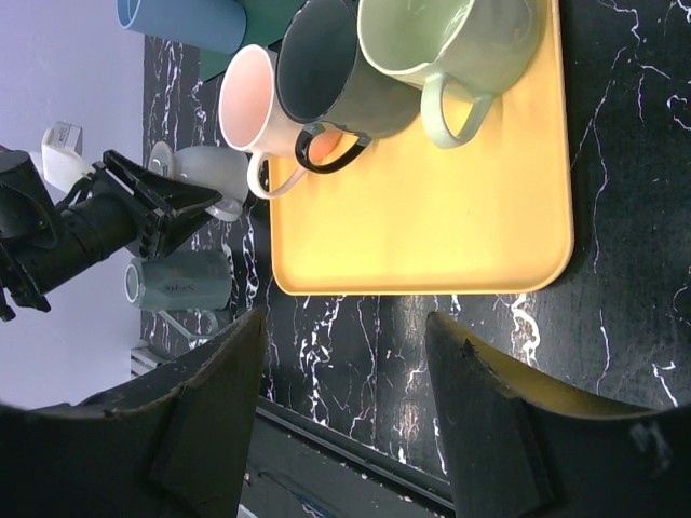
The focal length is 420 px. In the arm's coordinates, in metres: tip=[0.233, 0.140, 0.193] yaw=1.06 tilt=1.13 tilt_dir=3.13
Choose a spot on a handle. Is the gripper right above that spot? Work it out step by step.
Handle: pixel (435, 124)
Going straight down, the gripper lands at: (546, 300)
Error right in the picture ≈ -0.026 m
Error up in the picture ≈ 0.102 m
Picture right, in the arm's axes = (cos(yaw), sin(yaw)) = (cos(1.06), sin(1.06)) = (0.489, 0.872)
Picture up, in the arm's axes = (-sin(yaw), cos(yaw)) = (-0.872, 0.489)
Move = error right × picture right + error up × picture up = -0.026 × (0.489, 0.872) + 0.102 × (-0.872, 0.489) = (-0.102, 0.027) m
Goal = tip + move = (0.233, 0.140) + (-0.102, 0.027) = (0.131, 0.167) m
Length of the move = √((-0.102)² + 0.027²) = 0.106 m
Lined up (within 0.02 m)? 0.106 ≥ 0.02, so no
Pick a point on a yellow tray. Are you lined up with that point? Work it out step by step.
Yellow tray: pixel (421, 218)
Going straight down, the gripper lands at: (546, 300)
Error right in the picture ≈ -0.093 m
Error up in the picture ≈ 0.065 m
Picture right, in the arm's axes = (cos(yaw), sin(yaw)) = (cos(1.06), sin(1.06)) = (0.489, 0.872)
Picture up, in the arm's axes = (-sin(yaw), cos(yaw)) = (-0.872, 0.489)
Move = error right × picture right + error up × picture up = -0.093 × (0.489, 0.872) + 0.065 × (-0.872, 0.489) = (-0.102, -0.049) m
Goal = tip + move = (0.233, 0.140) + (-0.102, -0.049) = (0.131, 0.091) m
Length of the move = √((-0.102)² + (-0.049)²) = 0.113 m
Lined up (within 0.02 m)? 0.113 ≥ 0.02, so no
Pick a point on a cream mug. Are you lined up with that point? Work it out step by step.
Cream mug: pixel (251, 119)
Going straight down, the gripper lands at: (546, 300)
Error right in the picture ≈ -0.233 m
Error up in the picture ≈ 0.168 m
Picture right, in the arm's axes = (cos(yaw), sin(yaw)) = (cos(1.06), sin(1.06)) = (0.489, 0.872)
Picture up, in the arm's axes = (-sin(yaw), cos(yaw)) = (-0.872, 0.489)
Move = error right × picture right + error up × picture up = -0.233 × (0.489, 0.872) + 0.168 × (-0.872, 0.489) = (-0.260, -0.121) m
Goal = tip + move = (0.233, 0.140) + (-0.260, -0.121) = (-0.027, 0.019) m
Length of the move = √((-0.260)² + (-0.121)²) = 0.287 m
Lined up (within 0.02 m)? 0.287 ≥ 0.02, so no
